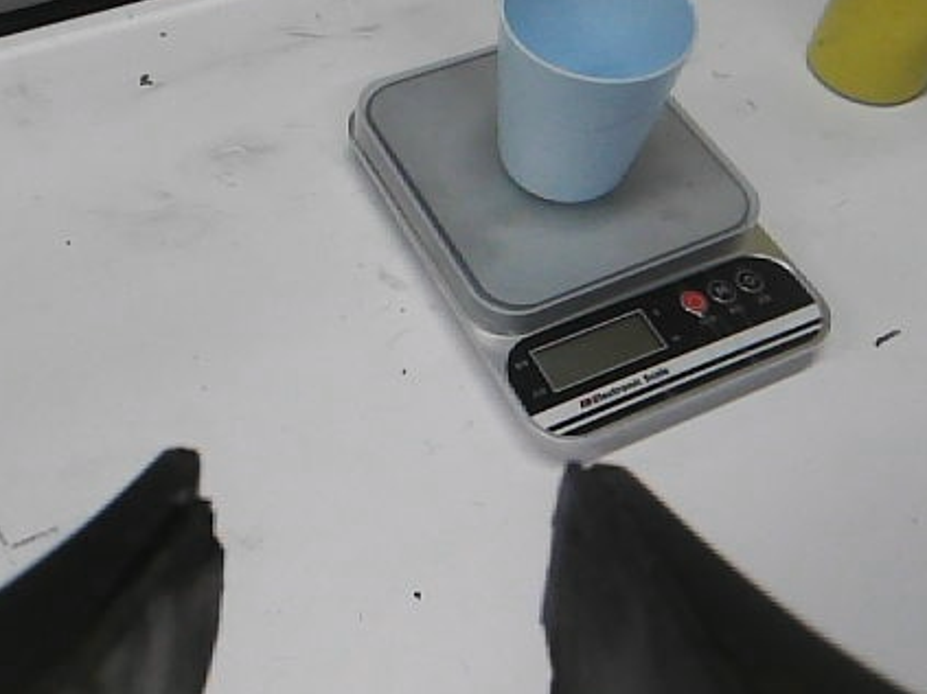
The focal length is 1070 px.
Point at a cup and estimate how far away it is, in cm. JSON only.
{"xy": [594, 25], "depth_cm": 45.0}
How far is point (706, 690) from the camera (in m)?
0.082
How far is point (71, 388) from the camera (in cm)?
43.9
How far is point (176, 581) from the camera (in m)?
0.101
